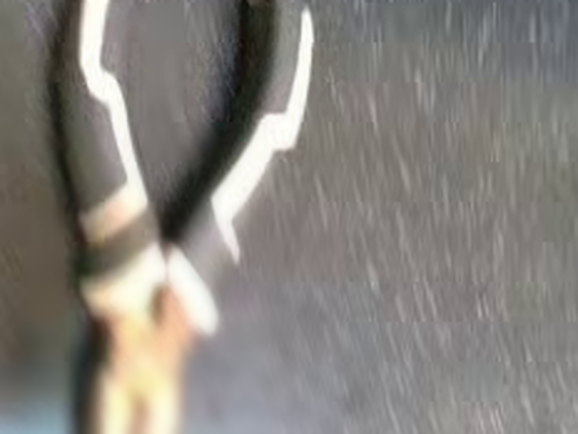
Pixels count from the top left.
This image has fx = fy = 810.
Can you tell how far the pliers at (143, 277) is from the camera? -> roughly 17.2 cm
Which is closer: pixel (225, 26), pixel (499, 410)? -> pixel (225, 26)
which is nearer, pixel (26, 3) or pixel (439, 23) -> pixel (26, 3)
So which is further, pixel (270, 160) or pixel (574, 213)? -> pixel (574, 213)
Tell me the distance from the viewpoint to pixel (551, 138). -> roughly 25.8 cm
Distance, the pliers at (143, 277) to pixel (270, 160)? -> roughly 4.6 cm
